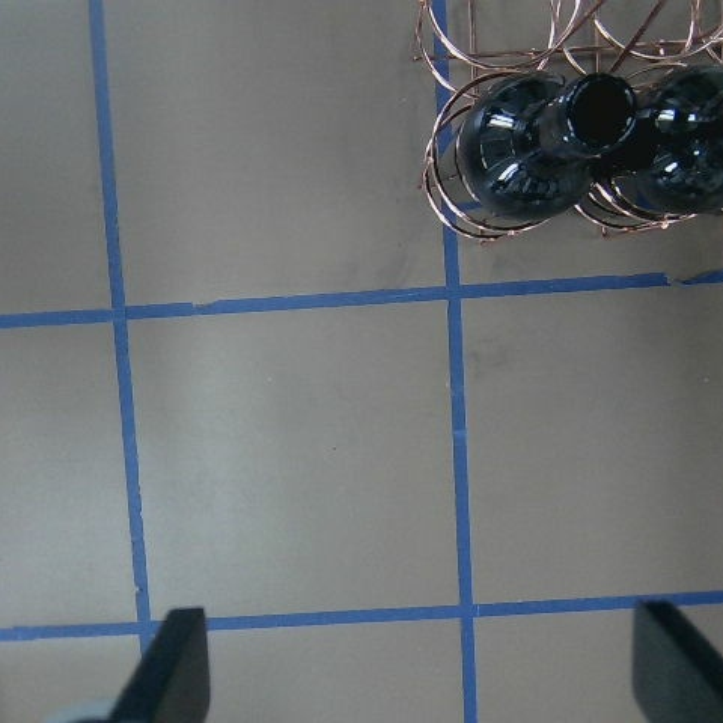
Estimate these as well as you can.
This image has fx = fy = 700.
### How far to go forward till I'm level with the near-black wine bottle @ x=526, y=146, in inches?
6.9in or so.

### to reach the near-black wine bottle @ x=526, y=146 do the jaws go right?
yes

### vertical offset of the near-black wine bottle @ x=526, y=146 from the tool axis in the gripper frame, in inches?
The gripper should go 5.4in up.

